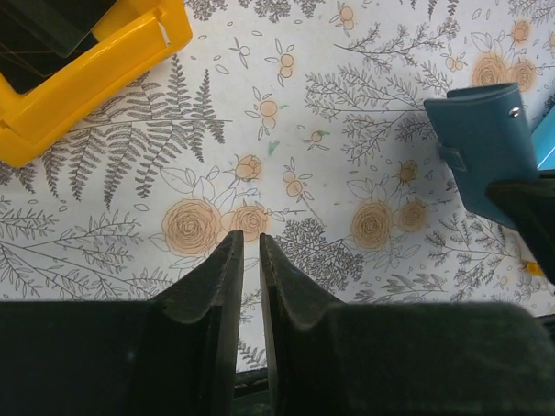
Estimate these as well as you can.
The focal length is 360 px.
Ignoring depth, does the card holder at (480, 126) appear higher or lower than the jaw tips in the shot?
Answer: Higher
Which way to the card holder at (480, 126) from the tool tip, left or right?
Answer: Right
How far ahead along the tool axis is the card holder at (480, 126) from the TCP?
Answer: 10.7 cm
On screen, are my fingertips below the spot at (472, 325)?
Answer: No
